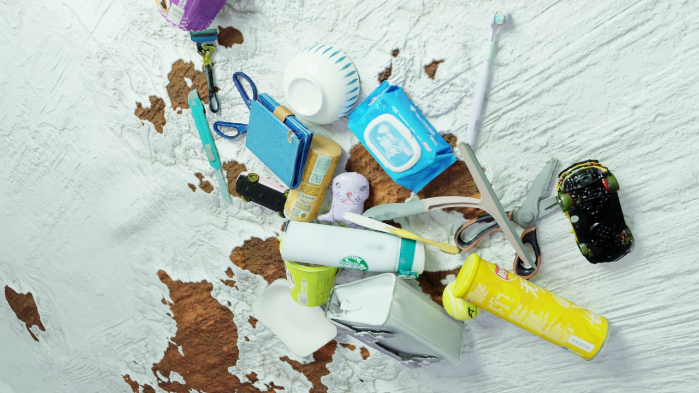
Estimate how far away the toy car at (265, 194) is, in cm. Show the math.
Edges: (236, 181), (285, 201)
True span across the view ~ 9.5 cm
Span in the image = sqrt((285 - 236)**2 + (201 - 181)**2) = 53 px
Focal length ~ 500 px
Depth = focal length * true span / span in the image = 500 * 9.5 / 53 = 89.6 cm
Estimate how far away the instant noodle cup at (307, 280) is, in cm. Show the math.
Edges: (285, 269), (337, 269)
True span across the view ~ 9.3 cm
Span in the image = 337 - 285 = 52 px
Depth = focal length * true span / span in the image = 500 * 9.3 / 52 = 89.4 cm
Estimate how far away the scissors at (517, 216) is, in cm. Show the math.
Edges: (454, 240), (557, 164)
True span across the view ~ 18.6 cm
Span in the image = sqrt((557 - 454)**2 + (240 - 164)**2) = 128 px
Depth = focal length * true span / span in the image = 500 * 18.6 / 128 = 72.7 cm
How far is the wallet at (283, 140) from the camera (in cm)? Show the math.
Edges: (260, 93), (294, 188)
True span across the view ~ 15.8 cm
Span in the image = sqrt((294 - 260)**2 + (188 - 93)**2) = 101 px
Depth = focal length * true span / span in the image = 500 * 15.8 / 101 = 78.2 cm
